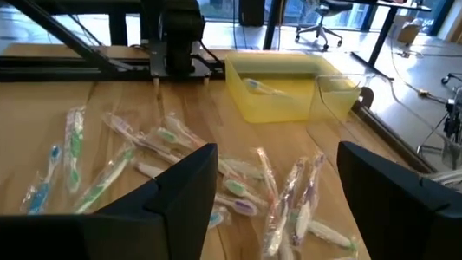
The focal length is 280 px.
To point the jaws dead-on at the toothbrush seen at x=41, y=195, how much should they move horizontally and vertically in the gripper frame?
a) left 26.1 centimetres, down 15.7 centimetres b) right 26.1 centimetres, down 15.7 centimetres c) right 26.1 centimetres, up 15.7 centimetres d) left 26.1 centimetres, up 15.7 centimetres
a)
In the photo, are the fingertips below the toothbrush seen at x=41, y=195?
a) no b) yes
a)
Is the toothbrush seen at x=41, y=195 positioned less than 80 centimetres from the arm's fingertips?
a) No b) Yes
b)
